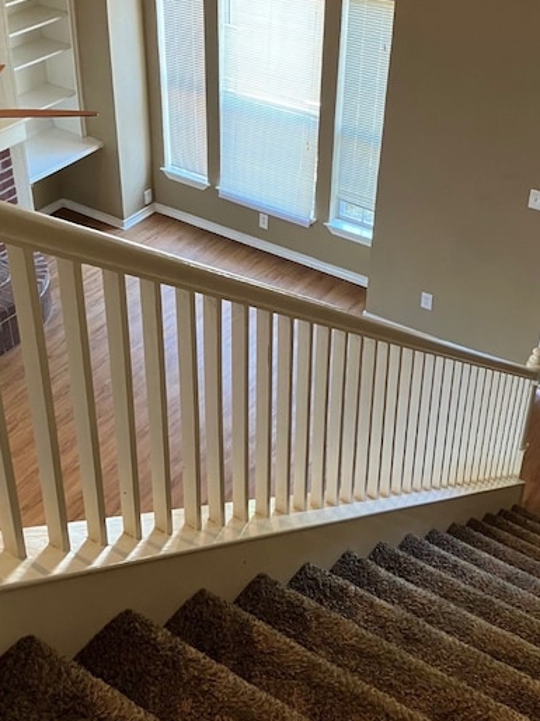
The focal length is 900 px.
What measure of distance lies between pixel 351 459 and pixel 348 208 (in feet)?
13.5

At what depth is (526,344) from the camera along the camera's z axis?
5.80m

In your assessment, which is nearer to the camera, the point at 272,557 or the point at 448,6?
the point at 272,557

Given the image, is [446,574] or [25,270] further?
[446,574]

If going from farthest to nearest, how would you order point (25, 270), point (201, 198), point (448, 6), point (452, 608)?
1. point (201, 198)
2. point (448, 6)
3. point (452, 608)
4. point (25, 270)

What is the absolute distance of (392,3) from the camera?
219 inches

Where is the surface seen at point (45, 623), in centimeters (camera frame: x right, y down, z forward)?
(-42, 48, 171)

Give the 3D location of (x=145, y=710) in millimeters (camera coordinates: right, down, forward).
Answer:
(-223, 620, 1655)

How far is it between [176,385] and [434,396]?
2.69 m

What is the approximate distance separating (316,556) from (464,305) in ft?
11.8

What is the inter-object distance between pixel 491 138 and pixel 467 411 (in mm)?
2199

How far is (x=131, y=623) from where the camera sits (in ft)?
6.13

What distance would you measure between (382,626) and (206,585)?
53 centimetres

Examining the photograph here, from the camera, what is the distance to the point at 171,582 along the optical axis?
2.02m

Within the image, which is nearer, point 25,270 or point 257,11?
point 25,270

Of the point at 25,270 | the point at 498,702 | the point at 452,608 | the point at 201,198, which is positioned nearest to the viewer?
the point at 25,270

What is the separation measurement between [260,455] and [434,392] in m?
1.15

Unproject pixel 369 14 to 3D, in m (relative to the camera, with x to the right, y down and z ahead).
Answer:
(0.65, -2.26, 5.71)

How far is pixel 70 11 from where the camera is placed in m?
6.50

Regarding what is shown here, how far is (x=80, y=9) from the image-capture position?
21.3 ft

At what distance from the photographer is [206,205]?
24.1ft

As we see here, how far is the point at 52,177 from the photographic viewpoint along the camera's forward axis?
7.48 m

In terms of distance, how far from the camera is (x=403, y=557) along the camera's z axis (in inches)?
119
